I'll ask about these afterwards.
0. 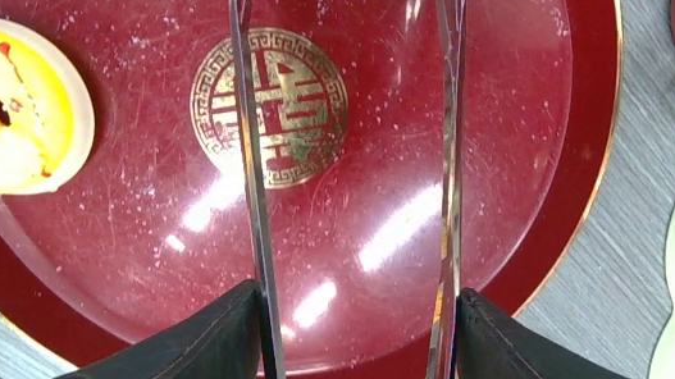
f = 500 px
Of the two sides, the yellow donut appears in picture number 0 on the left.
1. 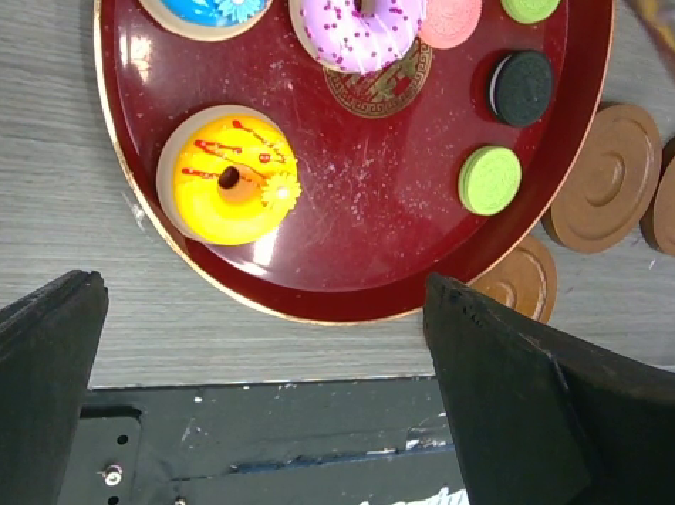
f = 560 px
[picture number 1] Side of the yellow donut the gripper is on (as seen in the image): right
